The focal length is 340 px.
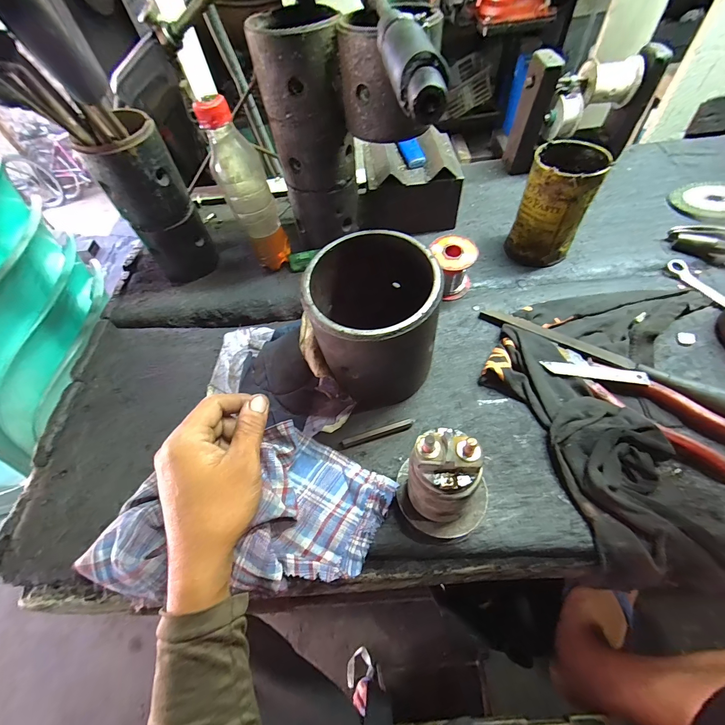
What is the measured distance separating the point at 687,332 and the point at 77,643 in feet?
4.728

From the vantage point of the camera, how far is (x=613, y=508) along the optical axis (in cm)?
25.9

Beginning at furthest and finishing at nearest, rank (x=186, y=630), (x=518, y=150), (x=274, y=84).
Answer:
(x=518, y=150)
(x=274, y=84)
(x=186, y=630)

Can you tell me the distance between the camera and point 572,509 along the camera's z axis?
274 mm

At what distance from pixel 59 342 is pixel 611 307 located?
0.757m

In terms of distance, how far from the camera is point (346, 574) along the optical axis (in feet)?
0.873

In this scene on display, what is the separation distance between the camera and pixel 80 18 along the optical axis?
3.969 feet

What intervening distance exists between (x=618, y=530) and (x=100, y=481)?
456 millimetres

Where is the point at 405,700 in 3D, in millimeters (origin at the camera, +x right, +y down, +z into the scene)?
(107, 835, 829)

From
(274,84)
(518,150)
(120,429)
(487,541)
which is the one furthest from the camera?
(518,150)

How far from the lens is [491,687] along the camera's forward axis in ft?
2.537

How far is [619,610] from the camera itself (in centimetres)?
51.1

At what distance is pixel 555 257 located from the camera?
0.414 m

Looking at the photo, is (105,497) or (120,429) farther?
(120,429)

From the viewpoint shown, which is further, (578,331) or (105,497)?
(578,331)

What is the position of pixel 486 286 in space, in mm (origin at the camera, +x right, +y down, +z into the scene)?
(154, -94, 417)

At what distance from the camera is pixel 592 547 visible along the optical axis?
0.849ft

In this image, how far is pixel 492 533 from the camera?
27.1 centimetres

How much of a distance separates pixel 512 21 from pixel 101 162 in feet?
2.331

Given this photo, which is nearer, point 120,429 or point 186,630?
point 186,630

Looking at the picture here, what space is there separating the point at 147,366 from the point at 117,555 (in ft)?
0.699

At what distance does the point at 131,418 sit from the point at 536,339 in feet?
1.440

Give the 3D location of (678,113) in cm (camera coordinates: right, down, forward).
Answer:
(60.5, -47.5, 64.1)
